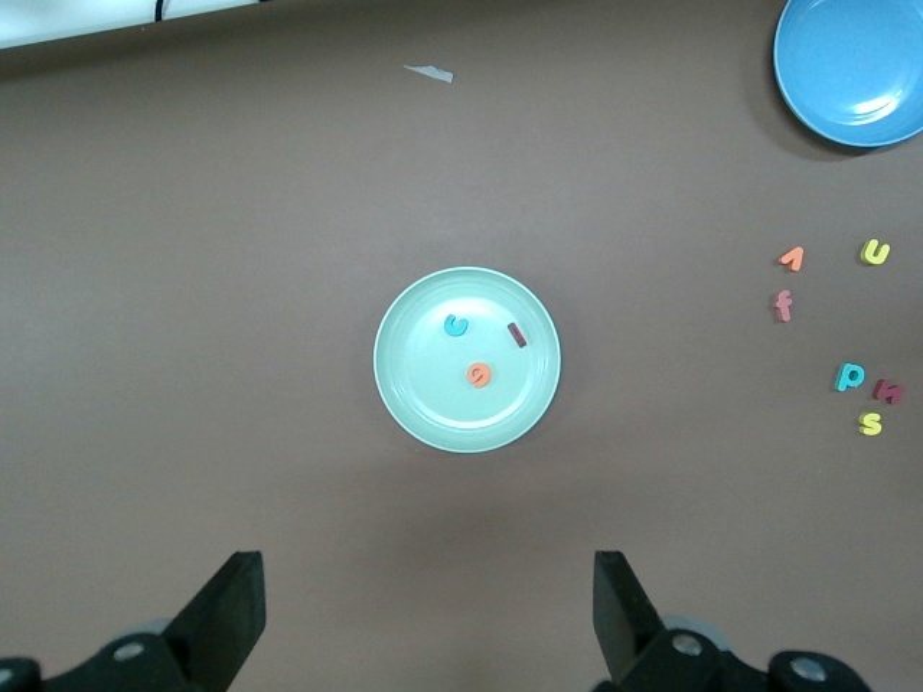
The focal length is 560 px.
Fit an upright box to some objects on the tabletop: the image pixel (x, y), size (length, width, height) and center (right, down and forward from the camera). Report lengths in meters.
1. mint green plate: [467, 359], [0.193, 0.192, 0.019], [0.006, 0.015, 0.605] m

